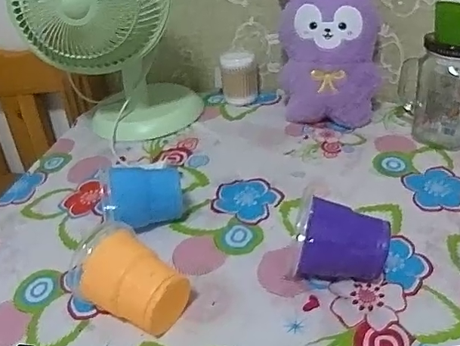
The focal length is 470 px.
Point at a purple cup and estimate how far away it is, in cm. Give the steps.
Position in the image: (340, 241)
Opposite edges: (296, 235), (389, 244)
Apparent span = √((389 − 296)² + (244 − 235)²) = 93 px
Real span ≈ 7.8 cm
Distance from the camera = focal length × real span ÷ apparent span = 470 × 7.8 ÷ 93 = 39.4 cm
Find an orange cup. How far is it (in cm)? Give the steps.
Position in the image: (125, 279)
Opposite edges: (83, 244), (174, 322)
Apparent span = √((174 − 83)² + (322 − 244)²) = 120 px
Real span ≈ 9.6 cm
Distance from the camera = focal length × real span ÷ apparent span = 470 × 9.6 ÷ 120 = 37.6 cm
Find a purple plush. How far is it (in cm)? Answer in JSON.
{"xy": [331, 23], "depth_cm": 57.1}
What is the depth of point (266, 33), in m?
0.68
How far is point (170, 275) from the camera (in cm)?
35.5
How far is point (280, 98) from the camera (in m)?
0.72
